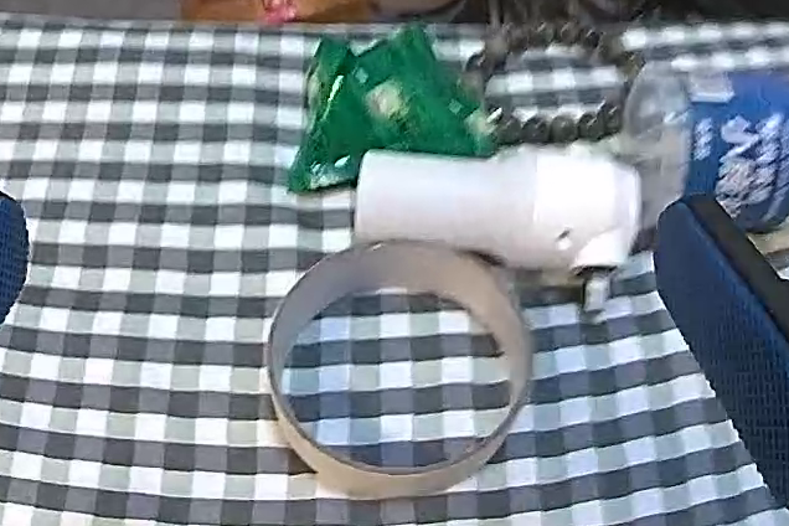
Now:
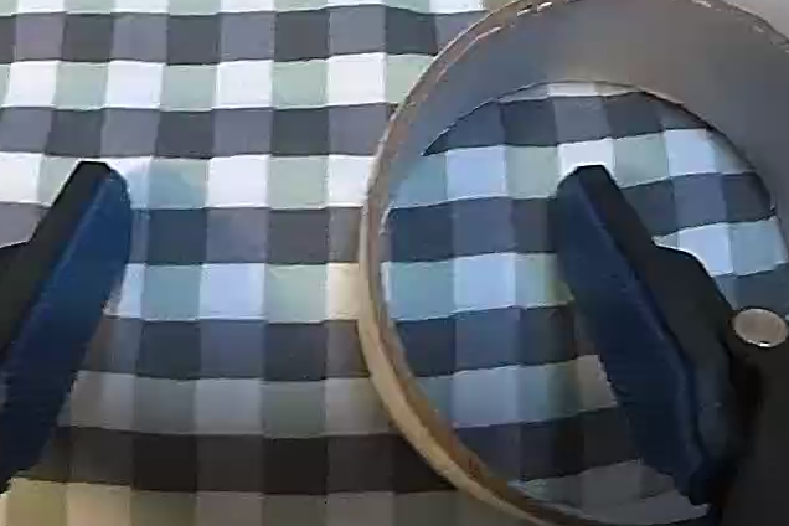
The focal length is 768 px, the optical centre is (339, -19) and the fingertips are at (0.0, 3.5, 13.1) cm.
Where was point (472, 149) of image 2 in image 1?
[334, 318]
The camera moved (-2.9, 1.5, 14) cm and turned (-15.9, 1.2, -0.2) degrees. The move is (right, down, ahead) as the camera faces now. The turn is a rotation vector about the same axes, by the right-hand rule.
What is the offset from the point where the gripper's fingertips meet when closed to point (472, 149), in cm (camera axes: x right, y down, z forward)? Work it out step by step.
In image 1: (334, 318)
Lens distortion: significant, but it mostly cancels in the depth
Without the rotation = (334, 318) rotated by (15.9, -1.2, 0.2) degrees = (318, 86)
Parallax in x = 318 − 472 = -154 px
Pixels from centre = 318 − 339 = -21 px
Depth = (focal length × move right − pixels from centre × move ahead) ÷ parallax = (768 × (-2.9) − (-21) × 14) ÷ (-154) = (-2227.2 − (-294)) ÷ (-154) = -1933.2 ÷ (-154) = 12.6 cm
Right of the camera = (x − centre x) × depth ÷ focal length = (472 − 339) × 12.6 ÷ 768 = 2.2 cm
Down from the camera = (y − centre y) × depth ÷ focal length = (149 − (-19)) × 12.6 ÷ 768 = 2.8 cm
Offset = (right, down, depth) − fingertips = (2.2, 2.8, 12.6) − (0.0, 3.5, 13.1) = (2.2, -0.7, -0.5) cm
Between the fingers? maybe
